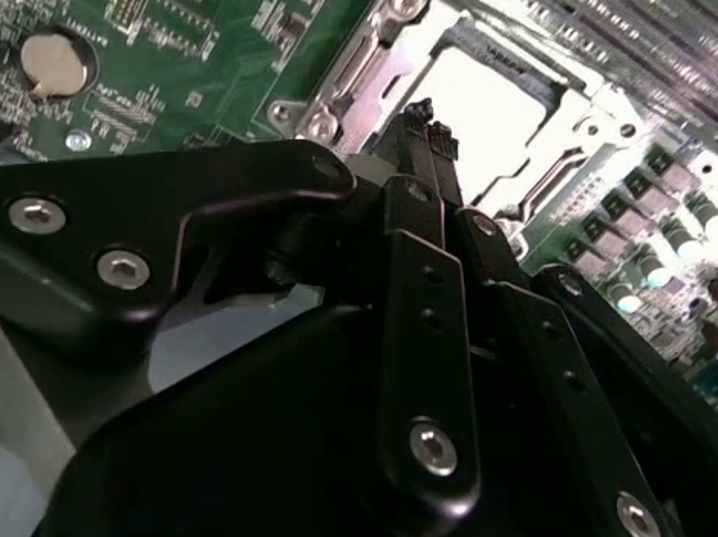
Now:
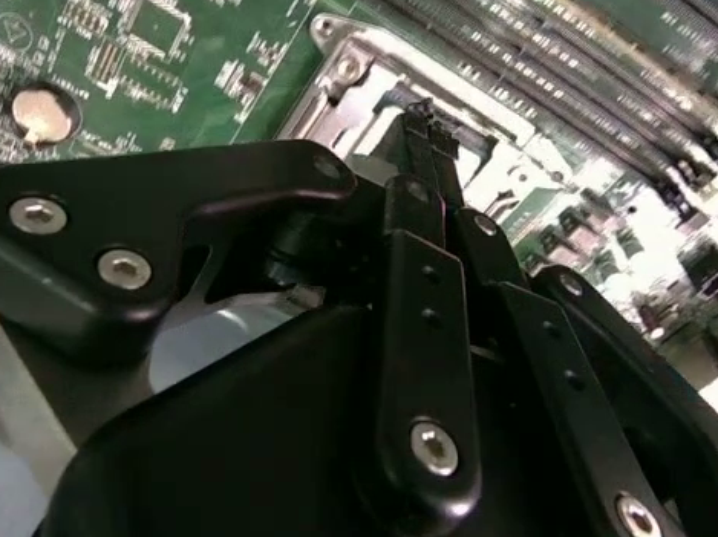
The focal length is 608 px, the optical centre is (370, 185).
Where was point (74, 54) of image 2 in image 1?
out of view
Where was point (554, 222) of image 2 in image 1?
[620, 185]
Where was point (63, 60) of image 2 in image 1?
[79, 0]
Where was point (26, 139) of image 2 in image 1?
[35, 93]
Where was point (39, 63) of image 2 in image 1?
[51, 4]
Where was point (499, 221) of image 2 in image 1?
[564, 181]
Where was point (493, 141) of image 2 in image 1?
[561, 89]
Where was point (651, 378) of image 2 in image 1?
on the gripper
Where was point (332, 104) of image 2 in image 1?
[385, 47]
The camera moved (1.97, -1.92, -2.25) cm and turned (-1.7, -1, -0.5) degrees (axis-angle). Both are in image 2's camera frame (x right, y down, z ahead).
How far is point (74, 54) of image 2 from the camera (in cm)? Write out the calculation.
Match in image 1: out of view, so can't triangulate
Estimated depth ≈ 19.9 cm
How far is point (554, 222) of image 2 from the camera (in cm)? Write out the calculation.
Match in image 1: (620, 185)
Lens distortion: small
Corrected for the turn = (620, 185) rotated by (1.7, 1, 0.5) degrees = (633, 169)
Disparity in x = 633 - 554 = 79 px
Pixels from centre = 633 - 370 = 263 px
Depth = (focal length × move right - pixels from centre × move ahead) / disparity = (608 × 1.97 - 263 × (-2.25)) / 79 = (1197.76 - (-591.75)) / 79 = 1789.51 / 79 = 22.7 cm
